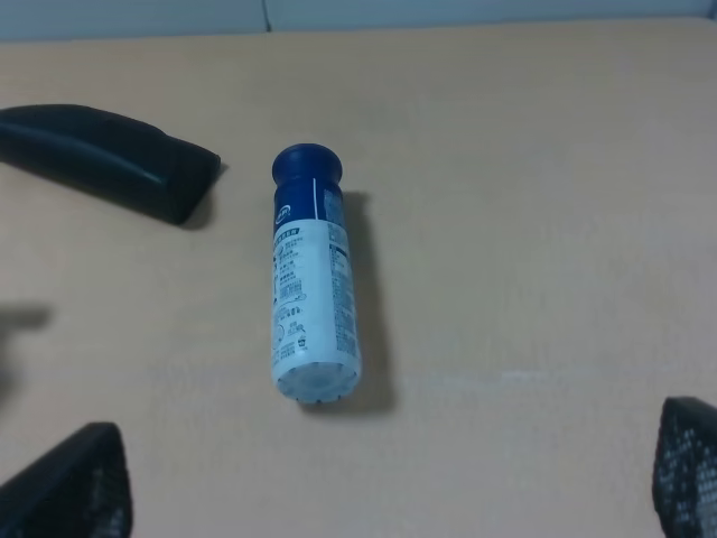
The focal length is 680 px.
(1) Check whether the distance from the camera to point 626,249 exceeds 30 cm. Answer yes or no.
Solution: Yes
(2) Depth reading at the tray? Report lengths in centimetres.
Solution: I can't find the tray in this picture.
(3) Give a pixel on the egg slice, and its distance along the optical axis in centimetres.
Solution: I can't spot any egg slice.
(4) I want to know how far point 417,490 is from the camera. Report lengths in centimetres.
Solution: Roughly 37.7 cm
